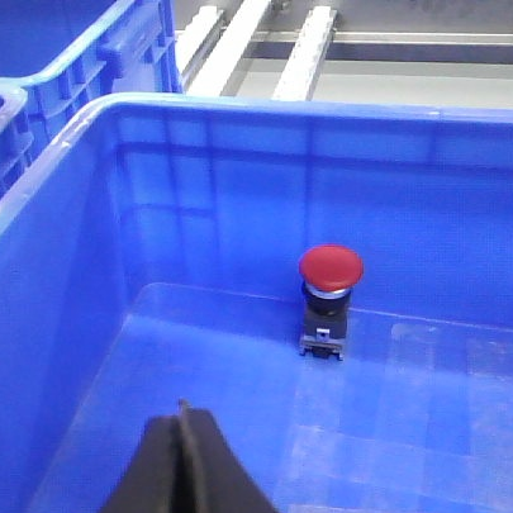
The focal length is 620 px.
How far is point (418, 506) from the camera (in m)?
0.333
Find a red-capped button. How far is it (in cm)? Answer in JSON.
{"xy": [328, 266], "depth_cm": 36.7}
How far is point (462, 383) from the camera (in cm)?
38.0
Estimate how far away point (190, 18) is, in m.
0.862
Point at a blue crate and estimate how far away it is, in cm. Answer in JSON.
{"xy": [128, 284], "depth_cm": 45.2}
